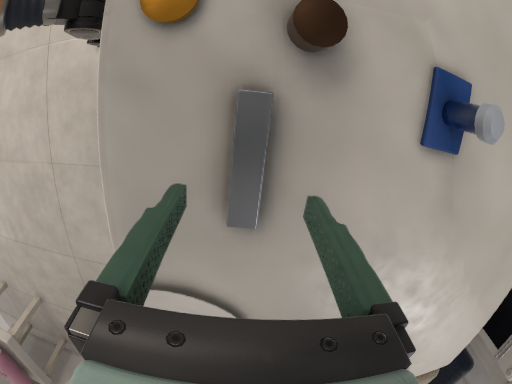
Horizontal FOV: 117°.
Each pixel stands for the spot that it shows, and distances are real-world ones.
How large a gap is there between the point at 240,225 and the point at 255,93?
114 millimetres

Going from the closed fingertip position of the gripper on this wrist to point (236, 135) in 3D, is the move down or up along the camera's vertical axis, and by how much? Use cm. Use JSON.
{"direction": "up", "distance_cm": 5.0}

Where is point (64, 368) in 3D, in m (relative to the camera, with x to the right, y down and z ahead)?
(-1.865, 1.719, 1.493)

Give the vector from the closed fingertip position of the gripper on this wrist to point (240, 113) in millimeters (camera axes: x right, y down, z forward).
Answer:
(-5, -66, 17)

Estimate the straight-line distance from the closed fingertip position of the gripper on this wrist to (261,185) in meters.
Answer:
0.04

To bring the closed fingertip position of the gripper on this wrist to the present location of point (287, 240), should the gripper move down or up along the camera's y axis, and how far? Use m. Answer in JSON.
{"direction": "down", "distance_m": 0.044}

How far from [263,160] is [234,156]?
0.077ft

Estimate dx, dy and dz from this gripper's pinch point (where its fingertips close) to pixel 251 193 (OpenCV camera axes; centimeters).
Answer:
(0.3, -0.5, 4.3)

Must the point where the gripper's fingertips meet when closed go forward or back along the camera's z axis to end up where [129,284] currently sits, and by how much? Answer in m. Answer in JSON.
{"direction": "back", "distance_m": 0.093}

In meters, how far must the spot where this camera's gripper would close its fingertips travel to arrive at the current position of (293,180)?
0.07

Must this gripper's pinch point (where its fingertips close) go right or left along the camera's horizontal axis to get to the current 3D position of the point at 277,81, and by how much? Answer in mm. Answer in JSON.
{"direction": "right", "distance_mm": 24}

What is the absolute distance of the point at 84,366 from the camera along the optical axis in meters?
0.04

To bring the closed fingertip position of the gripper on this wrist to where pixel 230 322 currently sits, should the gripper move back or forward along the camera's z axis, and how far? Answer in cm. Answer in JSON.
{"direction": "back", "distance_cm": 11.1}

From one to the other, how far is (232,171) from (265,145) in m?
0.03

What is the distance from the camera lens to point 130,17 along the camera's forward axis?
161 millimetres

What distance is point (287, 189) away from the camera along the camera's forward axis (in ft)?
0.76

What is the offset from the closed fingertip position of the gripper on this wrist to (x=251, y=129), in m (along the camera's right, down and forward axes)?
(0.003, -0.055, 0.022)

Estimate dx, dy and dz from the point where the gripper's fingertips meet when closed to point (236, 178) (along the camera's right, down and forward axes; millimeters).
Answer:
(-10, -17, 38)

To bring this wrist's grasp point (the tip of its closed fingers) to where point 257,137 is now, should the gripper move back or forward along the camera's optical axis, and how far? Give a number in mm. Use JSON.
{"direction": "forward", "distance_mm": 25}

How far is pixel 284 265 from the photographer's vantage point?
0.874ft
